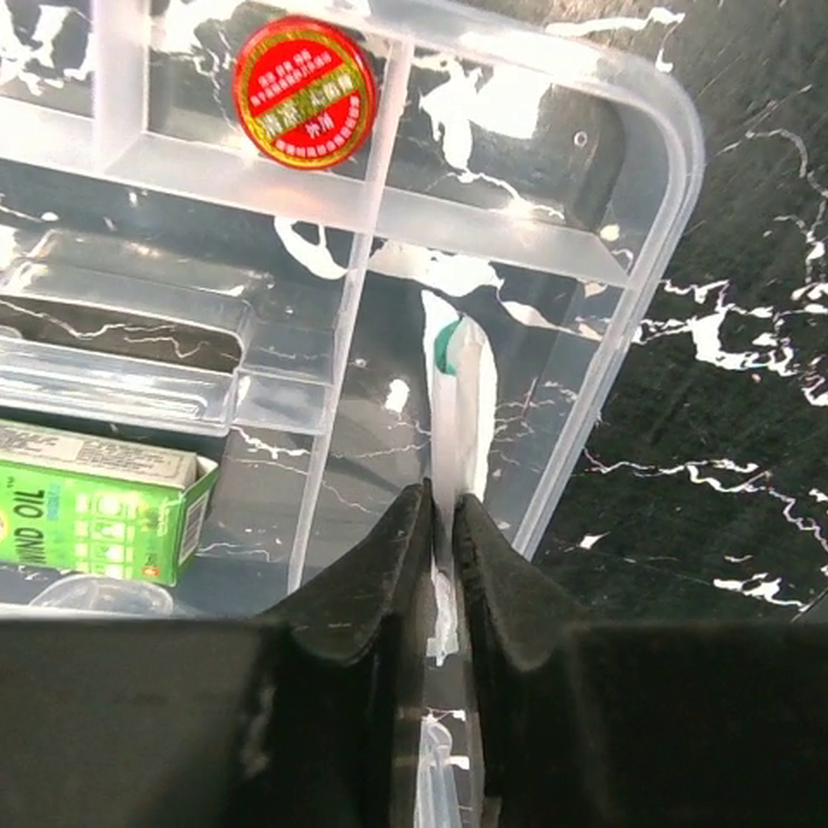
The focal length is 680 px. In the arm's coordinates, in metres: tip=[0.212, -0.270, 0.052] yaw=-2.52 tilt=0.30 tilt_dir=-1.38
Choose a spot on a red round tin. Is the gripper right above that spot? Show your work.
Red round tin: at (304, 90)
Spot straight below the gripper: (427, 421)
Offset right in the image ≈ -0.021 m
Offset up in the image ≈ 0.082 m
Image right, in the arm's axes = (cos(yaw), sin(yaw)) = (cos(-2.52), sin(-2.52)) = (-0.813, -0.582)
Image up, in the arm's axes = (-sin(yaw), cos(yaw)) = (0.582, -0.813)
Move = offset right × image right + offset up × image up = -0.021 × (-0.813, -0.582) + 0.082 × (0.582, -0.813) = (0.065, -0.054) m
New position = tip + move = (0.212, -0.270) + (0.065, -0.054) = (0.277, -0.324) m
Length of the move = √(0.065² + (-0.054)²) = 0.085 m
Lined up (within 0.02 m)? 0.085 ≥ 0.02, so no
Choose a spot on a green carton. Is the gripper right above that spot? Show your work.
Green carton: at (57, 509)
Spot straight below the gripper: (427, 421)
Offset right in the image ≈ -0.086 m
Offset up in the image ≈ -0.002 m
Image right, in the arm's axes = (cos(yaw), sin(yaw)) = (cos(-2.52), sin(-2.52)) = (-0.813, -0.582)
Image up, in the arm's axes = (-sin(yaw), cos(yaw)) = (0.582, -0.813)
Move = offset right × image right + offset up × image up = -0.086 × (-0.813, -0.582) + (-0.002) × (0.582, -0.813) = (0.069, 0.052) m
New position = tip + move = (0.212, -0.270) + (0.069, 0.052) = (0.281, -0.218) m
Length of the move = √(0.069² + 0.052²) = 0.086 m
Lined up (within 0.02 m)? 0.086 ≥ 0.02, so no
